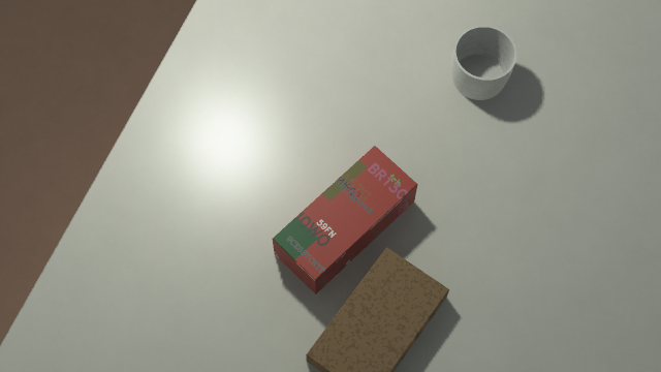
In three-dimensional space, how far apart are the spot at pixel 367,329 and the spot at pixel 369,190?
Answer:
5.9 inches
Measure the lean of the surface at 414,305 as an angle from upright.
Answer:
90 deg
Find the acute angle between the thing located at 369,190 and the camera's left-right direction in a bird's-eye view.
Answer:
45 deg
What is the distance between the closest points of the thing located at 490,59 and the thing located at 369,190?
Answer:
5.3 inches
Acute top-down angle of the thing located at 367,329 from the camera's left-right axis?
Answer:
54 deg
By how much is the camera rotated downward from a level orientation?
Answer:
67 deg
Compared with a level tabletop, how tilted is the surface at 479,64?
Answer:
0 deg
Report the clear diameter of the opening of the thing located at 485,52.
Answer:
2.6 inches
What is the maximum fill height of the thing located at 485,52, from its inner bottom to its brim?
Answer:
2.2 inches
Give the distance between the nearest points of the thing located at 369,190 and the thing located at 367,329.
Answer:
0.9 inches
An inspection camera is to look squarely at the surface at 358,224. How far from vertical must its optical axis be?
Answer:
0 deg
